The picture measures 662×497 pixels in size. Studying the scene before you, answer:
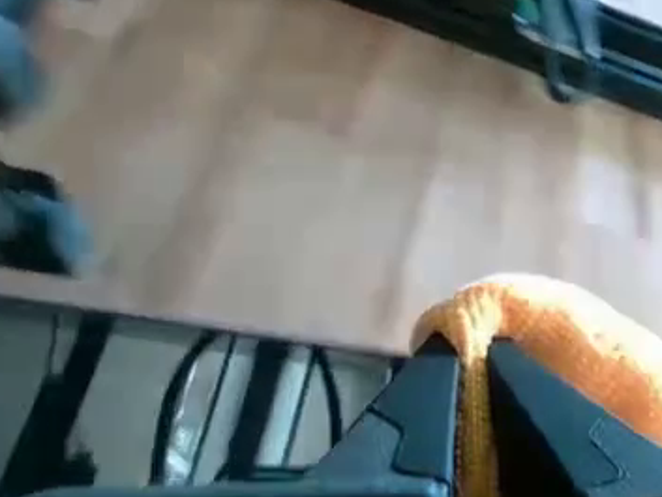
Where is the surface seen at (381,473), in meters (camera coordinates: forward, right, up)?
(0.060, 0.005, -0.023)

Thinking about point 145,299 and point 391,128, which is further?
point 391,128

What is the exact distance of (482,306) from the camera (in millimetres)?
100

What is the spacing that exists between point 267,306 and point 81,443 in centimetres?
8.4

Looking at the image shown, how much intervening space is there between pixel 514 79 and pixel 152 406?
281 mm

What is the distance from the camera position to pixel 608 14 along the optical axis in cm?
39.7

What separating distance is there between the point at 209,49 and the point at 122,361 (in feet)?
0.591

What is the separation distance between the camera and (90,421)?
23.1cm

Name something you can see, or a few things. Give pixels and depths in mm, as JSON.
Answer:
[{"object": "cloth", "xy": [631, 383], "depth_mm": 97}]

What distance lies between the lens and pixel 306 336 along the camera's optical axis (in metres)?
0.259

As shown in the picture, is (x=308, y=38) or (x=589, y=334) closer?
(x=589, y=334)

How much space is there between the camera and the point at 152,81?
325 millimetres

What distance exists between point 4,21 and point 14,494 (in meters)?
0.154

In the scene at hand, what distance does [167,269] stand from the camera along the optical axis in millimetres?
268

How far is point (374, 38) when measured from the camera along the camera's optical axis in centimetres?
37.1

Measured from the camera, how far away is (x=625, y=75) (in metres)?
0.369

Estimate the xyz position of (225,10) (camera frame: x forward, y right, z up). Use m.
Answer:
(0.363, -0.058, 0.136)

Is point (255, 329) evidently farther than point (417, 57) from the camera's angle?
No
